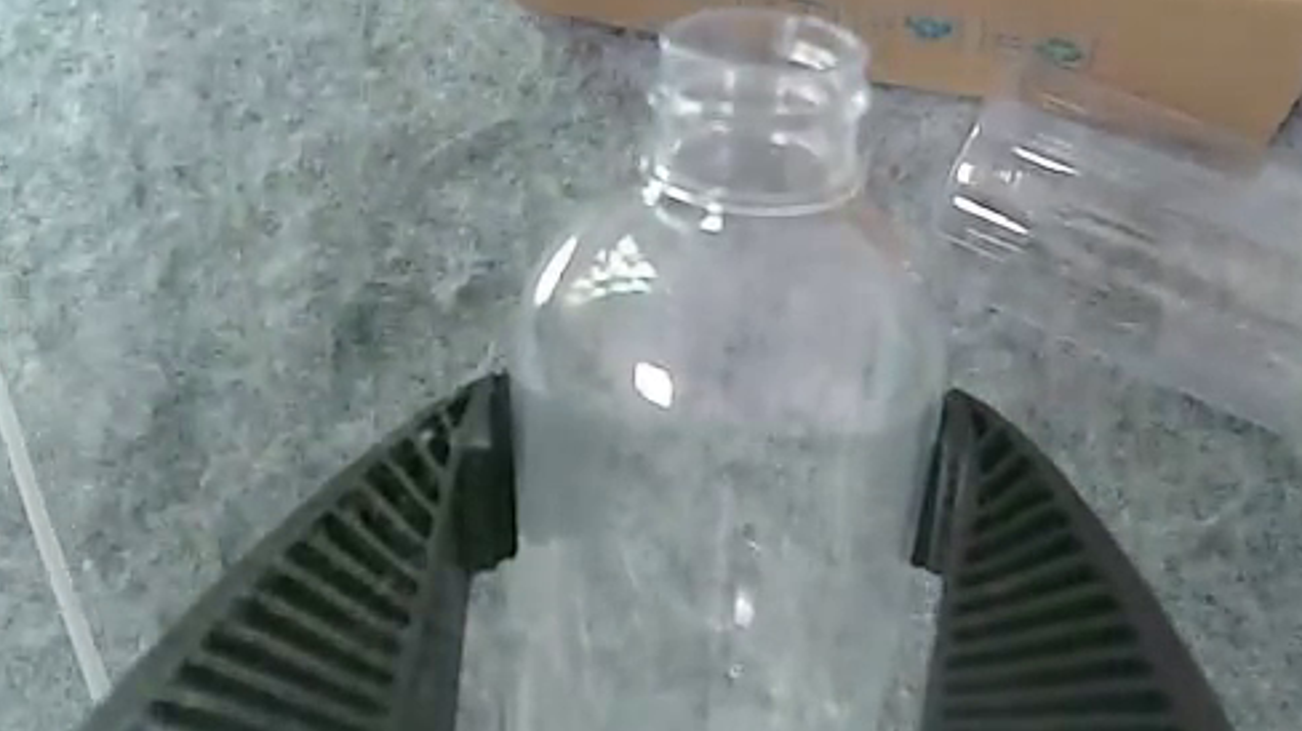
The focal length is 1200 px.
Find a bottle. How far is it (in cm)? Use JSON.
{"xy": [729, 342], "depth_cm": 11.9}
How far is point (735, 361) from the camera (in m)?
0.12
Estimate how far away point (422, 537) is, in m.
0.11
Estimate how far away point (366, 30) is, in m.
0.28
